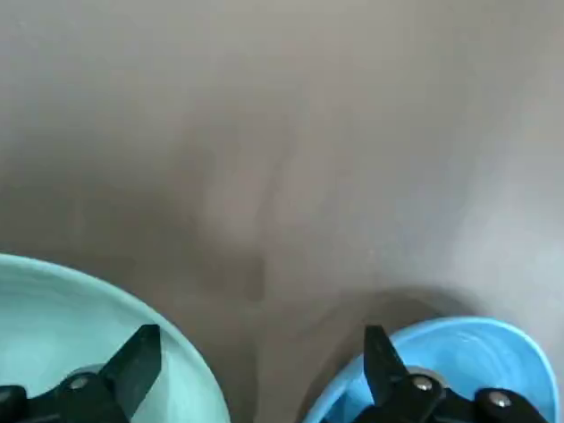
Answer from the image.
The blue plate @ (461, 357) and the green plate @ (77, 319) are 20 cm apart.
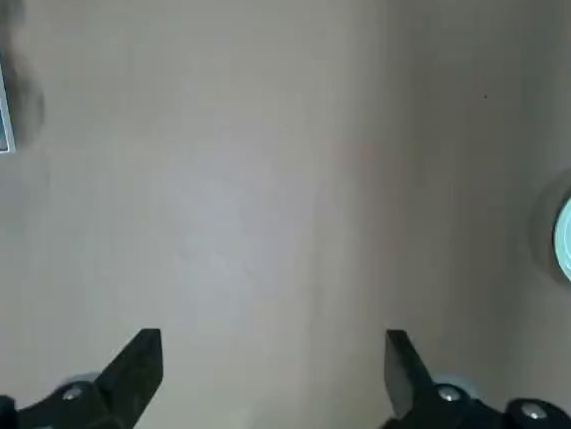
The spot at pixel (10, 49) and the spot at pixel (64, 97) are 10 cm apart.
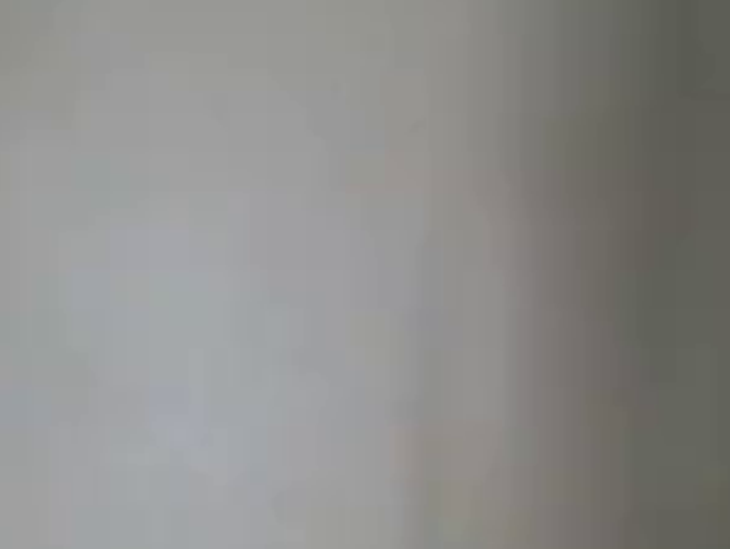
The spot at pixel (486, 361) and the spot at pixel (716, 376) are 15 cm apart.
